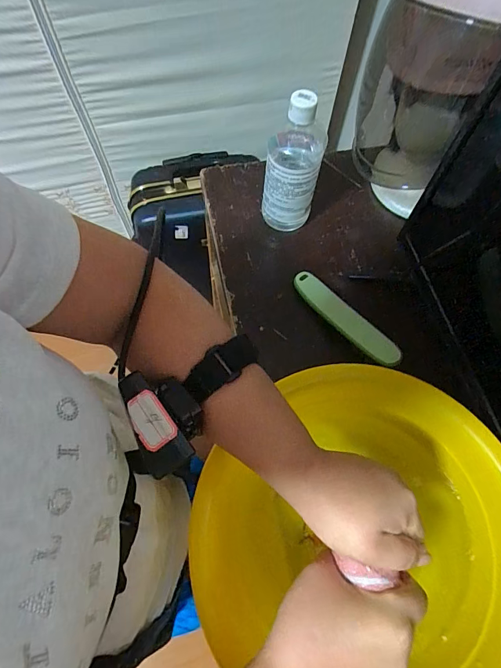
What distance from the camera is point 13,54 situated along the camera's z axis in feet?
2.328

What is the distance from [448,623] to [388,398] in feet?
0.657

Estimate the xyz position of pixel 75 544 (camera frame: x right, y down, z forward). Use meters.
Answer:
(-0.088, 0.106, 0.189)

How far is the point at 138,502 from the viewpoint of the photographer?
29.2 centimetres

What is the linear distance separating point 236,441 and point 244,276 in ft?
0.960

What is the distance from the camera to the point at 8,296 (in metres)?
0.186

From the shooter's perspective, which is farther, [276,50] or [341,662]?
[276,50]

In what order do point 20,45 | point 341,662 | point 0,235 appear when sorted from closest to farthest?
point 0,235, point 341,662, point 20,45

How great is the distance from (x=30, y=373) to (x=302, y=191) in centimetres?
39.4

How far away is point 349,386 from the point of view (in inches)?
14.20

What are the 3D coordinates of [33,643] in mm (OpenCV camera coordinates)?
(-95, 137, 166)

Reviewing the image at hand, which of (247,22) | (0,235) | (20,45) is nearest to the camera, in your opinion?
(0,235)

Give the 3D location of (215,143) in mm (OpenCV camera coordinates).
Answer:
(-87, -480, 948)

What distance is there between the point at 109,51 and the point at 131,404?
0.775 metres

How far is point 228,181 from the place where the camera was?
57.6 cm

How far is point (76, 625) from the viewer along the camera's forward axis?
18.8 cm

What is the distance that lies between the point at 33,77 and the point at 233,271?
2.067ft

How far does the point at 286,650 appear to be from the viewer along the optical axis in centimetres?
21.7

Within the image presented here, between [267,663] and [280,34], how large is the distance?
1.012 meters

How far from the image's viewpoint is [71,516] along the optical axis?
18.6 cm

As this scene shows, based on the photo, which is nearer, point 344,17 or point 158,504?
point 158,504

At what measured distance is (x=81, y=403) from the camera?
203 millimetres

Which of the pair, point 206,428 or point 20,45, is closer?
point 206,428
